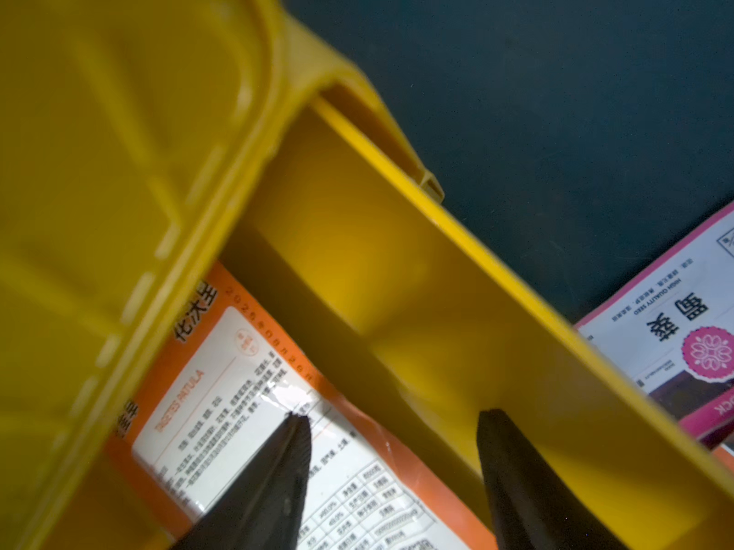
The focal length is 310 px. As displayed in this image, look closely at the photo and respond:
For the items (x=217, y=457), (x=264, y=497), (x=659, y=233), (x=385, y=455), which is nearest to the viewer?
(x=264, y=497)

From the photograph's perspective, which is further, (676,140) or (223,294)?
(676,140)

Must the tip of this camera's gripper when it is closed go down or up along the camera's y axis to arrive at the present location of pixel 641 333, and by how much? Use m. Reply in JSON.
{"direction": "up", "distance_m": 0.020}

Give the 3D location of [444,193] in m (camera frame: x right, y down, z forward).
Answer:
(0.045, -0.044, 0.171)

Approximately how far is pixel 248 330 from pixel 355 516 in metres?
0.066

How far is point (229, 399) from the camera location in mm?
112

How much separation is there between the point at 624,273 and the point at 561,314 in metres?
0.035

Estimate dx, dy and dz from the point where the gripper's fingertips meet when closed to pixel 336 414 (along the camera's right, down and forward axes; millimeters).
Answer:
(-21, -7, 2)

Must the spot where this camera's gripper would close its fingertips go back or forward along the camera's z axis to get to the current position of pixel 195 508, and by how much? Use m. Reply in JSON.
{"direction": "forward", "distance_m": 0.031}

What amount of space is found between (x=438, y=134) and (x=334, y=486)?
0.160 metres

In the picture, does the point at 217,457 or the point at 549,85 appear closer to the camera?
the point at 217,457

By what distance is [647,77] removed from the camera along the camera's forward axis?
13.4 centimetres

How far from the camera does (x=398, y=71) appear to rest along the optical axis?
0.172 meters

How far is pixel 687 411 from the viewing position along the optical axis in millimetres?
140

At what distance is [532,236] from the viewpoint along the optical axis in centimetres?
15.8

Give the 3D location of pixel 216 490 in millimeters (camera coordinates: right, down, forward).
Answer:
(-55, 75, 123)

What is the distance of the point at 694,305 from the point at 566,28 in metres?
0.140

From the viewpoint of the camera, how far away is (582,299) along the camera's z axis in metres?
0.154

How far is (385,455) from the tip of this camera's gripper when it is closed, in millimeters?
7

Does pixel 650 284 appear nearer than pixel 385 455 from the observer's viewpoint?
No

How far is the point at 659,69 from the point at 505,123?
71 mm

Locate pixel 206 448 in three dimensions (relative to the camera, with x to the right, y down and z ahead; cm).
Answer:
(-5.8, 5.9, 12.0)

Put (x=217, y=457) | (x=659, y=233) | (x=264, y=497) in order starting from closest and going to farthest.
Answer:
(x=264, y=497)
(x=217, y=457)
(x=659, y=233)

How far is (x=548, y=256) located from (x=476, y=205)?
0.046m

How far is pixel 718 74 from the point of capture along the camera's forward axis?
0.410 ft

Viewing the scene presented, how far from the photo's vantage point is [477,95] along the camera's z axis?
0.160m

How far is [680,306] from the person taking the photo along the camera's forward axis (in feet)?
0.454
